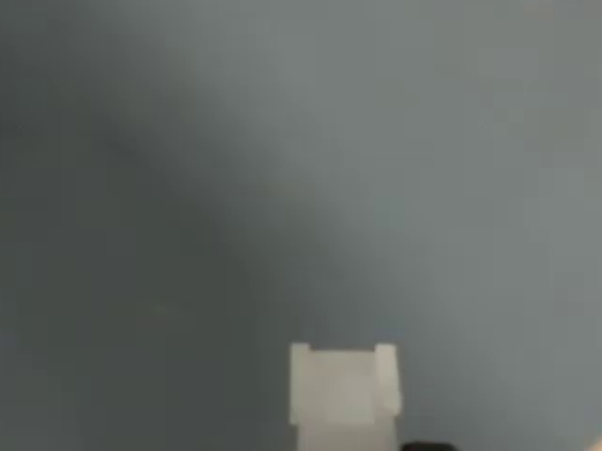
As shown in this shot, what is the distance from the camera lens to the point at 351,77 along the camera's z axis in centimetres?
20.3

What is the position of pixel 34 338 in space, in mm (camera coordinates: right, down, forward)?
(-51, 21, 214)

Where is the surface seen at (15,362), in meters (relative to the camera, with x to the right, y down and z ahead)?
(-0.054, 0.026, 0.216)

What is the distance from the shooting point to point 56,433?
0.724 ft

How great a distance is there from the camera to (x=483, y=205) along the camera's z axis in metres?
0.21

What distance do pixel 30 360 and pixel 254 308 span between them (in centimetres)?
4.4

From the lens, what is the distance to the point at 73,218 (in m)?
0.21

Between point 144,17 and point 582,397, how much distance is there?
0.370ft

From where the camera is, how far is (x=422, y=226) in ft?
0.70

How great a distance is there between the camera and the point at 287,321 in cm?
21.7

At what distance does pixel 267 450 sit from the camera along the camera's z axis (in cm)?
22.4

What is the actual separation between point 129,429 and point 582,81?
0.11 m

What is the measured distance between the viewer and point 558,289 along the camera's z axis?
219 millimetres

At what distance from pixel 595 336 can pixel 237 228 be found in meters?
0.07

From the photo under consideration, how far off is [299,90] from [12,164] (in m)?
0.05

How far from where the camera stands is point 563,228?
215 mm

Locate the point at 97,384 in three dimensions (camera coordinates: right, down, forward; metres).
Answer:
(-0.039, 0.031, 0.218)

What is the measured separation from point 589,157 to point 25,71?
10.4 centimetres
